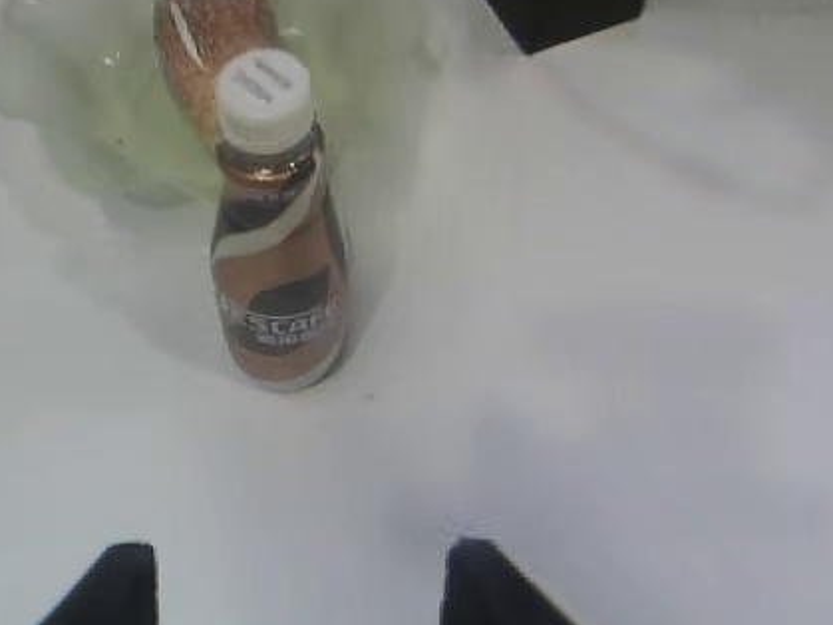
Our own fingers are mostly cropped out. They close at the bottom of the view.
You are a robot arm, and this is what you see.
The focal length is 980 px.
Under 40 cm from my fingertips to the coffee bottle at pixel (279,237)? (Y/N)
Y.
